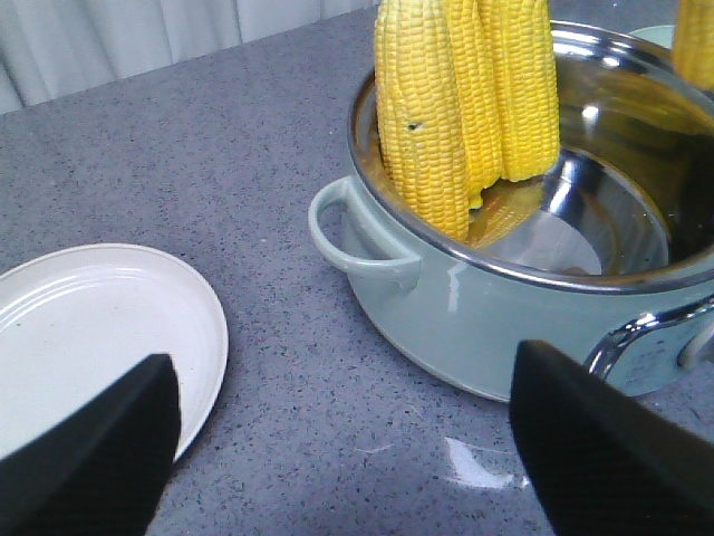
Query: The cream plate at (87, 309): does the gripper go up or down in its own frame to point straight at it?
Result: down
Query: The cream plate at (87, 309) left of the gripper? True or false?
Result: true
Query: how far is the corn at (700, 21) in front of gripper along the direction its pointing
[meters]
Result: 0.133 meters
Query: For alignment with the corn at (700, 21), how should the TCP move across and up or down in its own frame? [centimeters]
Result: right 14.5 centimeters / up 7.3 centimeters
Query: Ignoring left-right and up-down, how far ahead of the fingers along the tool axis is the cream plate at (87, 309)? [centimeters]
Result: 25.4 centimeters
